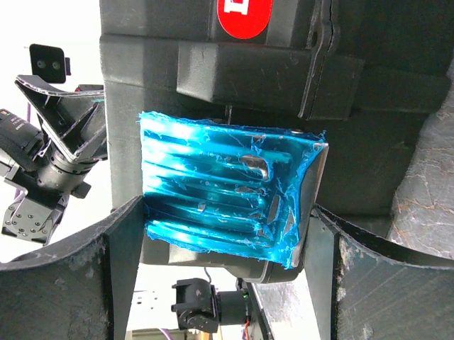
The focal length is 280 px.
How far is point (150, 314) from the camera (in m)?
0.498
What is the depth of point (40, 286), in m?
0.062
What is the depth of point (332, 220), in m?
0.108
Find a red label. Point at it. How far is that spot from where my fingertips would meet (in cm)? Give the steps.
Where the fingertips would meet: pixel (221, 203), depth ≈ 14.9 cm
Red label: pixel (243, 18), depth ≈ 11.9 cm
Forward = object depth − fingertip depth = 11.9 − 14.9 = -3.0 cm
Right of the fingertips ≈ 1.0 cm
Down from the fingertips ≈ -8.4 cm
Straight-line distance = √(forward² + right² + down²) = √((-3.0)² + 1.0² + (-8.4)²) = 9.0 cm
